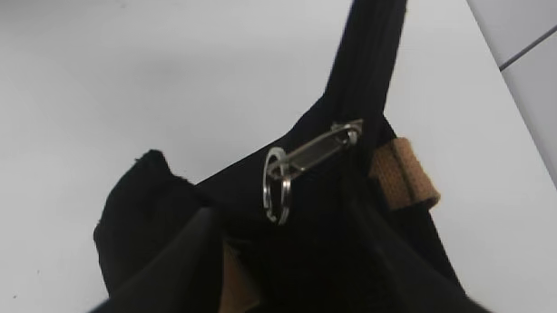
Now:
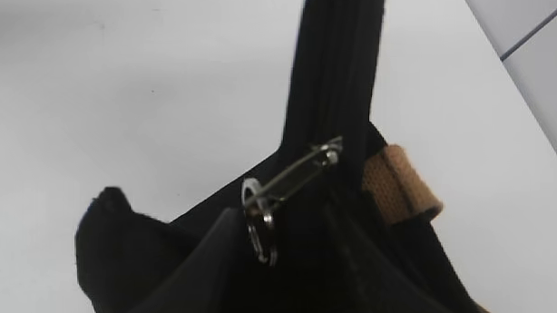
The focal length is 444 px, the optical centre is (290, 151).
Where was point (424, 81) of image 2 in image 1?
[425, 83]
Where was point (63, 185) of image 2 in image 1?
[77, 155]
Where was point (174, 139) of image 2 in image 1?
[185, 119]
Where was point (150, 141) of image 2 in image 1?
[162, 120]
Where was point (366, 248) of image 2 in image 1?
on the gripper
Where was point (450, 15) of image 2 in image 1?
[455, 23]
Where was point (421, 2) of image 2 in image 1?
[429, 7]
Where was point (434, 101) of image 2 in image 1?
[433, 103]
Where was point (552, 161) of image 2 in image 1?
[539, 170]
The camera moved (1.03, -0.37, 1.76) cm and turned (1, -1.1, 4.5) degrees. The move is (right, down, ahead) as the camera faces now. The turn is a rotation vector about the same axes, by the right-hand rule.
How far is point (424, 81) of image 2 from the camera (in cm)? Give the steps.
Match in image 1: (425, 83)
Lens distortion: small
Without the rotation = (425, 83) rotated by (-1, 1.1, -4.5) degrees = (428, 80)
Shift in x = 428 - 424 = 4 px, too small to triangulate
Depth: about 41.3 cm
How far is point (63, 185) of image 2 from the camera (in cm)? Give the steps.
Match in image 1: (77, 155)
Lens distortion: small
Without the rotation = (77, 155) rotated by (-1, 1.1, -4.5) degrees = (89, 179)
Shift in x = 89 - 63 = 26 px
Pixels from centre = 89 - 290 = -201 px
Depth = (focal length * move right - pixels from centre * move ahead) / shift = (444 * 1.03 - (-201) * 1.76) / 26 = (457.32 - (-353.76)) / 26 = 811.08 / 26 = 31.2 cm
